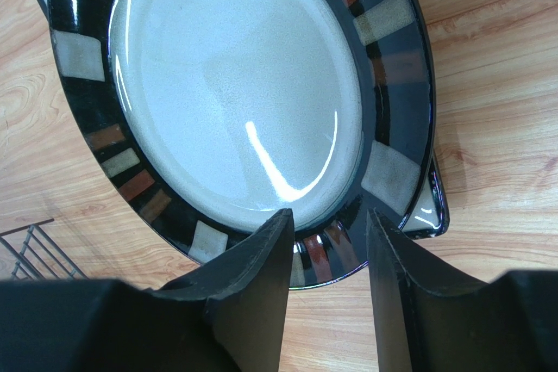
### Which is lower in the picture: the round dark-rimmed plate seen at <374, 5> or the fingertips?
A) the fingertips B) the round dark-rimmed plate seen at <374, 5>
A)

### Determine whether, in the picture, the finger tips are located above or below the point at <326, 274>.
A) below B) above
B)

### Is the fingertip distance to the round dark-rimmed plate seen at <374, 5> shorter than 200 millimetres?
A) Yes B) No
A)

